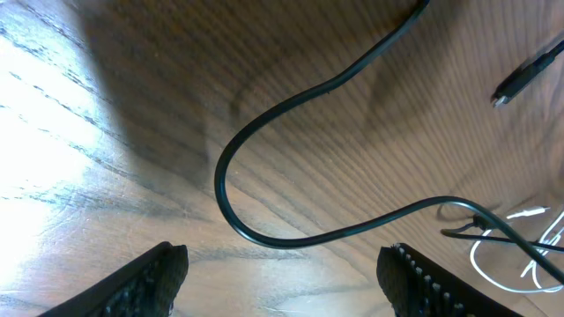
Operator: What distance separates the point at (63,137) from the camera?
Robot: The depth is 8.8 centimetres.
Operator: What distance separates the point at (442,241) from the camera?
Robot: The depth is 26.1 centimetres.
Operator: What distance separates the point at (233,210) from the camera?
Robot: The depth is 13.4 centimetres.
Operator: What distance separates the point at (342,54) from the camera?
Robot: The depth is 10.9 centimetres.
